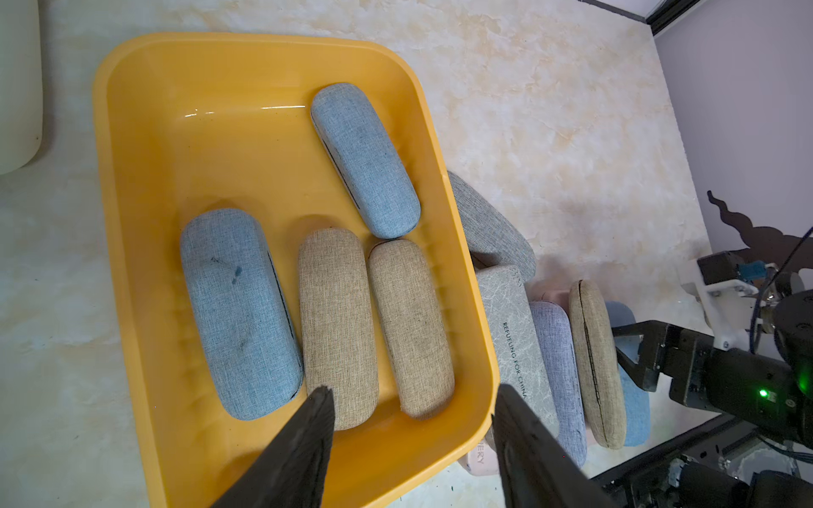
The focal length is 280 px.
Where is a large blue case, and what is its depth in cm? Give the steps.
Position in the image: (239, 312)
Edges: (208, 211), (271, 412)
Size in the image = √((271 - 208)² + (412 - 211)²) = 211 px
Physical size ≈ 15.6 cm
Distance = focal length · physical size / size in the image = 280 · 15.6 / 211 = 20.7 cm
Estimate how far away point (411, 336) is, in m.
0.26
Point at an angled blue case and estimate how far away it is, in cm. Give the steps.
Position in the image: (365, 160)
Edges: (327, 86), (406, 234)
Size in the image = √((406 - 327)² + (234 - 86)²) = 168 px
Physical size ≈ 15.6 cm
Distance = focal length · physical size / size in the image = 280 · 15.6 / 168 = 26.0 cm
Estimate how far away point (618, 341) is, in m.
0.32
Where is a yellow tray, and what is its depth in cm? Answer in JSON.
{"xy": [132, 264], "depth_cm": 18.2}
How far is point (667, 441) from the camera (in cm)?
40.8
